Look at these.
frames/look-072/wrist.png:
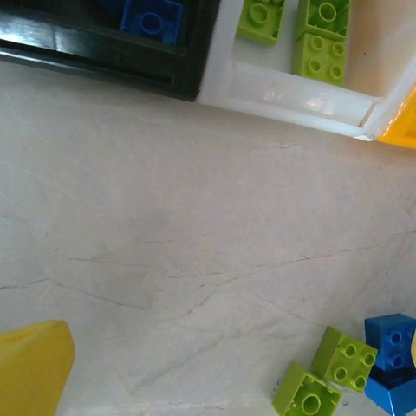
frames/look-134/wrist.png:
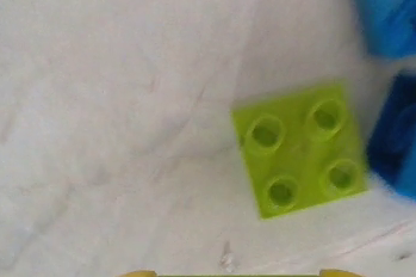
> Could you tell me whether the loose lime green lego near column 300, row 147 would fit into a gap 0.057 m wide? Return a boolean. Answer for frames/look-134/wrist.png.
True
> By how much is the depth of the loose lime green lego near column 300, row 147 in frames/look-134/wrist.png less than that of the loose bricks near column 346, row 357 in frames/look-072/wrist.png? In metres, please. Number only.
0.101
